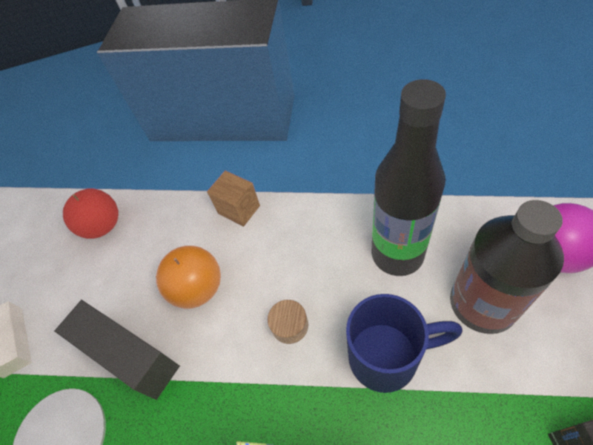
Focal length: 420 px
How far is the surface at 486,251 from where the picture was taken? In centimetres, please. No need to be exact. Just the number. 34
Given 20 centimetres, is the cylinder located at 287,321 nearer the camera than that? no
In terms of depth, which comes first from the camera: the surface at 534,277 or the block located at 234,198? surface at 534,277
Work out how far the bottle located at 409,182 is from the camera's viewpoint. In centimetres, please. No need to be exact. Just the number. 34
